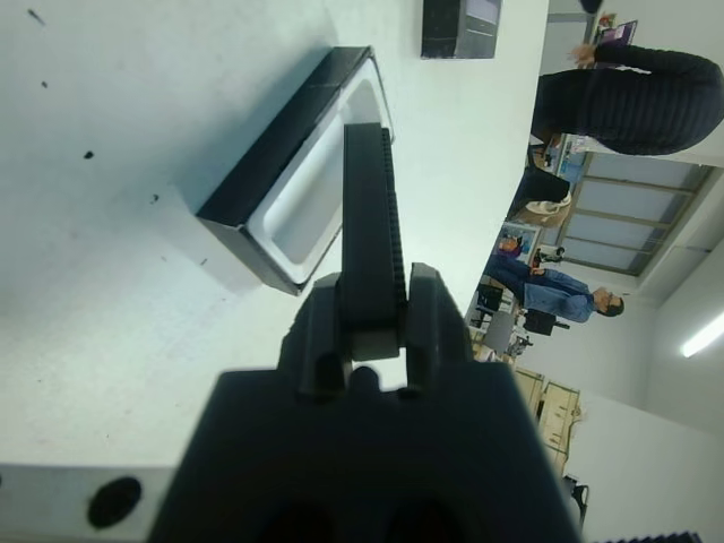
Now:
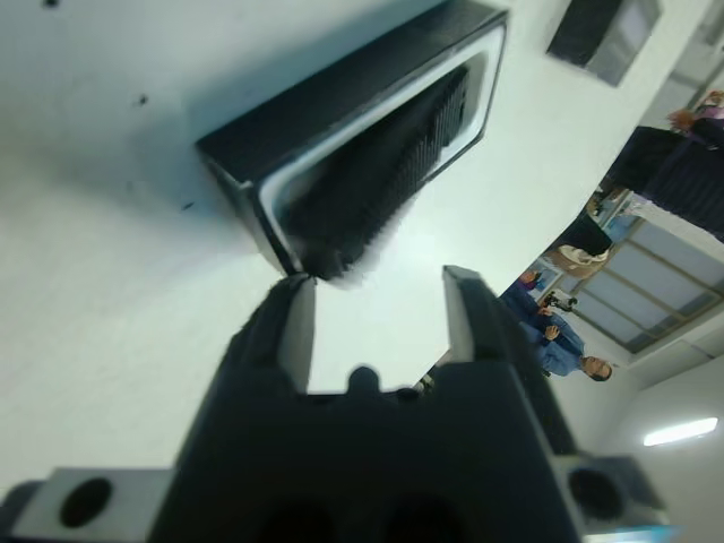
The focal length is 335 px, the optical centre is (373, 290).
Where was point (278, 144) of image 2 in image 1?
[251, 193]
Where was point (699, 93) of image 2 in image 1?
[591, 23]
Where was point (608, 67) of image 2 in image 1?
[475, 47]
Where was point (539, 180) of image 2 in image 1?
[468, 154]
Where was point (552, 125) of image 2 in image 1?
[456, 106]
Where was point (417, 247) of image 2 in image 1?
hidden
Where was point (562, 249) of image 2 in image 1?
[529, 207]
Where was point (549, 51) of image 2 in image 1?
[423, 54]
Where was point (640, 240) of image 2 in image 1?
[596, 172]
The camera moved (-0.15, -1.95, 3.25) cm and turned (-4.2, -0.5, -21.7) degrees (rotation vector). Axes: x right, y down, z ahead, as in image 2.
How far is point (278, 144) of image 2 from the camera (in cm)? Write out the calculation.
Match in image 1: (251, 193)
Lens distortion: small
Corrected for the turn = (251, 193) rotated by (4.2, 0.5, 21.7) degrees = (301, 127)
Parallax in x = 301 - 278 = 23 px
Pixels from centre = 301 - 373 = -72 px
Depth = (focal length * move right - pixels from centre * move ahead) / parallax = (335 * (-0.15) - (-72) * 3.25) / 23 = (-50.25 - (-234)) / 23 = 183.75 / 23 = 8.0 cm
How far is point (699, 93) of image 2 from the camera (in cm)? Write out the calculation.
Match in image 1: (591, 23)
Lens distortion: too large to triangulate
Depth ≈ 193.2 cm
